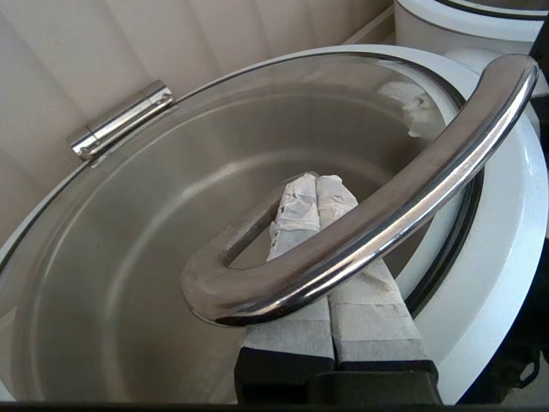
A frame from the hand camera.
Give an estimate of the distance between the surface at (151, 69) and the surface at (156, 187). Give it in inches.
Roughly 5.6 inches.
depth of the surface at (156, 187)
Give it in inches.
Roughly 13.7 inches.
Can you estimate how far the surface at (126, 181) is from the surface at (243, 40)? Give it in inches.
Roughly 9.3 inches.
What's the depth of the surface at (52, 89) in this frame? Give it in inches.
Roughly 13.9 inches.
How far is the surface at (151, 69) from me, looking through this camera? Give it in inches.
Roughly 15.9 inches.
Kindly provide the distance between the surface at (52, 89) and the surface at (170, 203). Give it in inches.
Roughly 6.0 inches.
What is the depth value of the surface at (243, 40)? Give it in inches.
Roughly 17.9 inches.
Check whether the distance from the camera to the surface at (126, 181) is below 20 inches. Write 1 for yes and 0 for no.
1
